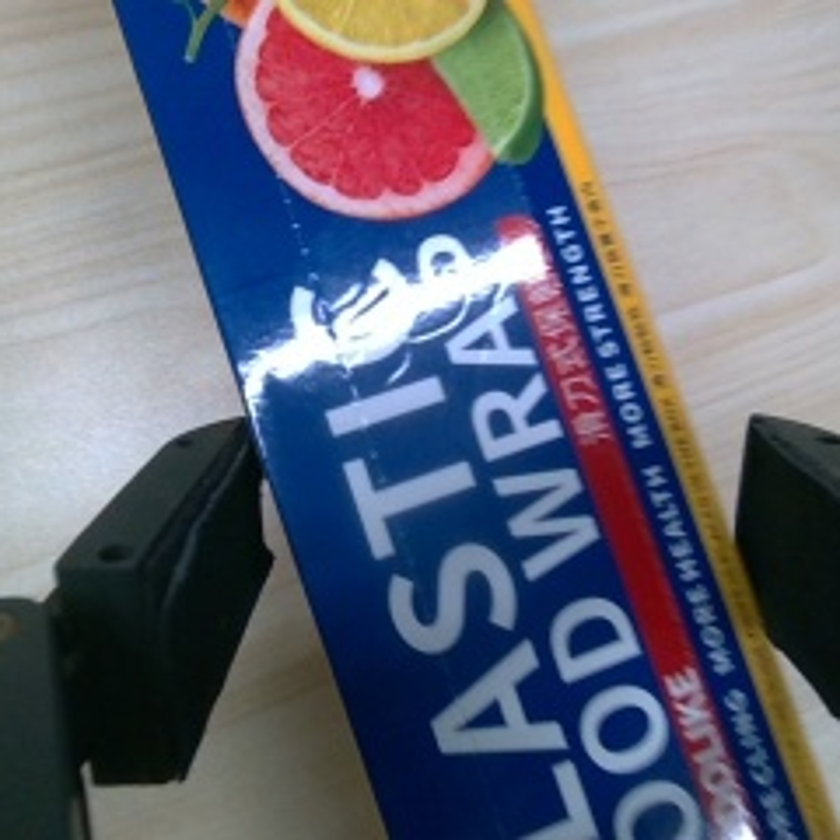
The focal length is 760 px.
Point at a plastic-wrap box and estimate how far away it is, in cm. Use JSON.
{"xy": [470, 526], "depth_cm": 8.0}
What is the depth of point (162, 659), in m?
0.069
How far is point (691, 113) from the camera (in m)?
0.161
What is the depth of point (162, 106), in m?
0.083
